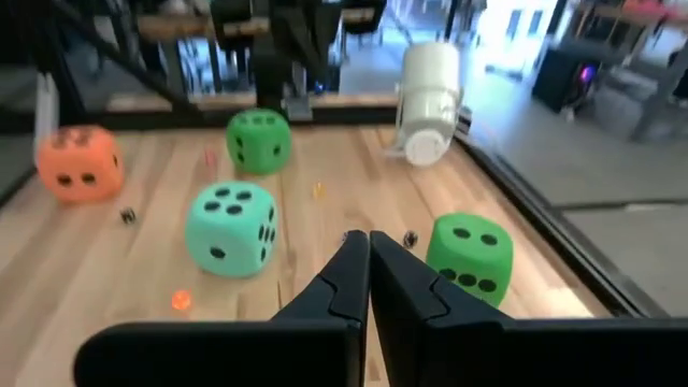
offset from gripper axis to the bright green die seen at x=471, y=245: right by 11.5 cm, down by 11.4 cm
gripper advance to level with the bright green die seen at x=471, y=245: 20.8 cm
